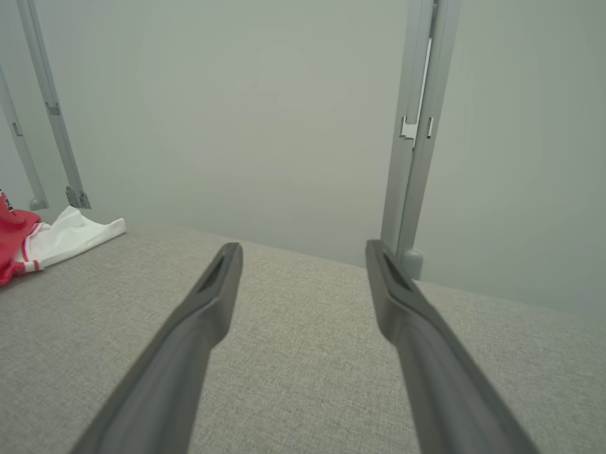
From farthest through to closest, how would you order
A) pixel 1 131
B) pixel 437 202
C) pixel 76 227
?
1. pixel 1 131
2. pixel 437 202
3. pixel 76 227

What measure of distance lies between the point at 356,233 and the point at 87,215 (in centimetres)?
48.9

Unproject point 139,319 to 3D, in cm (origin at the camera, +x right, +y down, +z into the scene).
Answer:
(-13.8, 7.8, 25.5)

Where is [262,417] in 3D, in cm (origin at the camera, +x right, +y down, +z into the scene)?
(-2.4, 11.4, 18.3)

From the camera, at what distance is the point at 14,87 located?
2.492 ft

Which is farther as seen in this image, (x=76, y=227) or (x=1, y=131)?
(x=1, y=131)

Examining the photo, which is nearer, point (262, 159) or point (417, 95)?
point (417, 95)

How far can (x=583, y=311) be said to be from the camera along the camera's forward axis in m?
0.553

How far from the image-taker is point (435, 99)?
514mm

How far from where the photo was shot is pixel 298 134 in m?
0.613

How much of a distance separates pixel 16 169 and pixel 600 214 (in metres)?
1.296

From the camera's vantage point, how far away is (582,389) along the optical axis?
20.8 cm

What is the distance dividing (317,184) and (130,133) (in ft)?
1.720

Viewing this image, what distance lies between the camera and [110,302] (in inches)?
10.80

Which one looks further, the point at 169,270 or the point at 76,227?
the point at 76,227

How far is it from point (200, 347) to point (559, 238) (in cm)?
63.9

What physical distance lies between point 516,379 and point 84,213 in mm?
584

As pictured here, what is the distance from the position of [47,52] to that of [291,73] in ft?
2.362

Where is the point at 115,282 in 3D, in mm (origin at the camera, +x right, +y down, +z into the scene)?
(-188, 56, 303)

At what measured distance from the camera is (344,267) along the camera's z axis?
0.357 metres

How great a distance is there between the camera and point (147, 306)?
0.271 meters

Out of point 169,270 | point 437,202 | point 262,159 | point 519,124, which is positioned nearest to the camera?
point 169,270

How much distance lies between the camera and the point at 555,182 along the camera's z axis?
492mm
